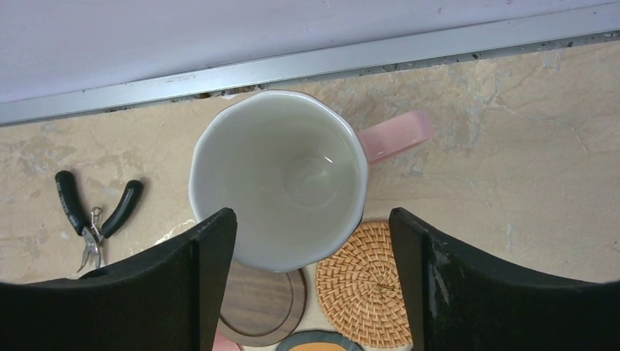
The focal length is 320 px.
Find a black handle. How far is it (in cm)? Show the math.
Pixel: (134, 188)
Edges: (105, 238), (139, 181)
Size in the image = sqrt((139 - 105)**2 + (238 - 181)**2) = 66 px
Real size ~ 6.0 cm
Depth = focal length * real size / size in the image = 320 * 6.0 / 66 = 29.1 cm
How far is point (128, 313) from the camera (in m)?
0.06
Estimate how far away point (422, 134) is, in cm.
14.8
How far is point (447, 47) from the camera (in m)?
0.24
